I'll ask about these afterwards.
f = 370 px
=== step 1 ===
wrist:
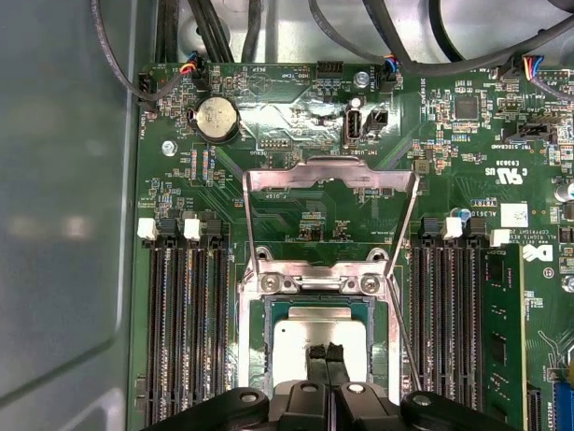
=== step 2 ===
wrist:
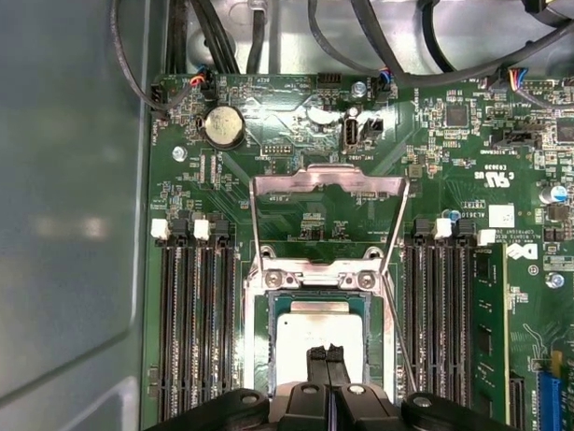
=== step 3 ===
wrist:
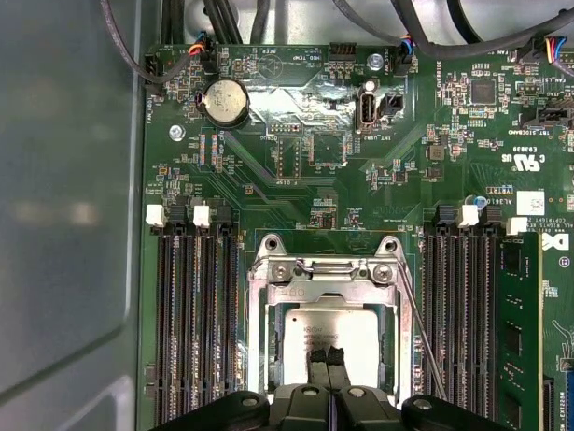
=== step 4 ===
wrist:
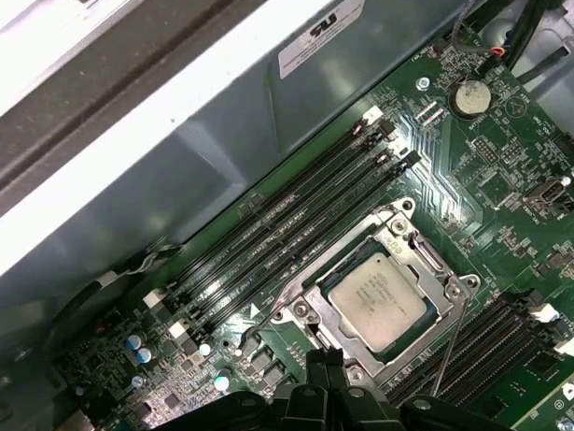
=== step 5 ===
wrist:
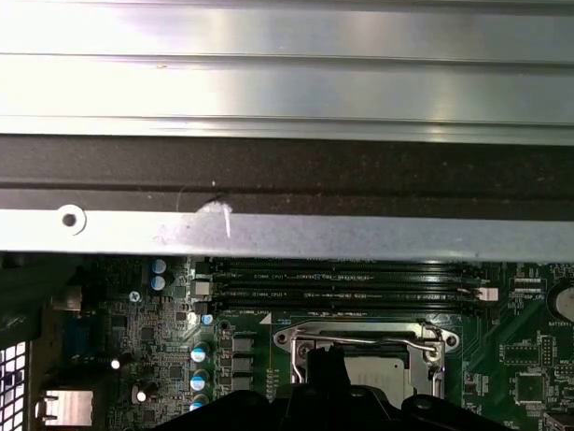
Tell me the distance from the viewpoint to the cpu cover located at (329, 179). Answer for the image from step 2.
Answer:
133 mm
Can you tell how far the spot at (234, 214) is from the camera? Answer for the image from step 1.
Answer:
180 mm
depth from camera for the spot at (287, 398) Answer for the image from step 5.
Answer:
104 mm
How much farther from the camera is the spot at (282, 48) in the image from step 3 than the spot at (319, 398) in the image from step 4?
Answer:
76 mm
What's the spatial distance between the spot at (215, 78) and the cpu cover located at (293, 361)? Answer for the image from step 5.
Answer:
175 mm
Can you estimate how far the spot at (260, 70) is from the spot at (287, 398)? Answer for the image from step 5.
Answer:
192 mm
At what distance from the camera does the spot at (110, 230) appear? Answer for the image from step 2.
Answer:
162 mm
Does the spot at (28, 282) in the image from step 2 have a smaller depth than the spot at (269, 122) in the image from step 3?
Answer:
Yes
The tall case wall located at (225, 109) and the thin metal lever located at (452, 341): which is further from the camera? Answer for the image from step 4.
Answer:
The thin metal lever
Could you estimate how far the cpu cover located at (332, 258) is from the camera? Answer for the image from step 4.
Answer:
204 mm
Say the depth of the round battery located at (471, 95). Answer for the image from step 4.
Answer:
202 mm
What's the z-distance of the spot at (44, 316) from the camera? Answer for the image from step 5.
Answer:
176 mm
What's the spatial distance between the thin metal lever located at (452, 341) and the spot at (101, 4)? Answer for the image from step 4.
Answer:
290 mm
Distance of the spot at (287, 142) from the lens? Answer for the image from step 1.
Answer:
182 mm
